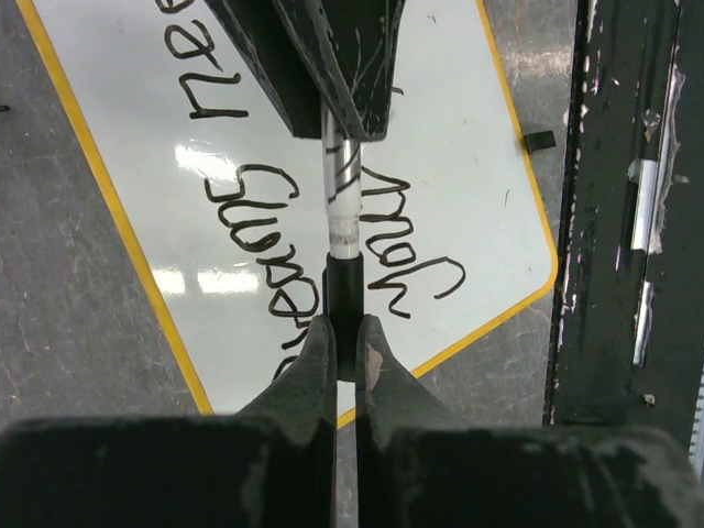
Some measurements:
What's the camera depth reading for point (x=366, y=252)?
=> 11.3 inches.
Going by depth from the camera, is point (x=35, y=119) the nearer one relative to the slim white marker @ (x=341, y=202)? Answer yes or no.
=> No.
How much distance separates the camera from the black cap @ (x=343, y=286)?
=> 5.3 inches.
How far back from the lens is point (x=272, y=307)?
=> 10.1 inches.
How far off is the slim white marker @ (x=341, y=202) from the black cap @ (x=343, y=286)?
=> 0.9 inches.
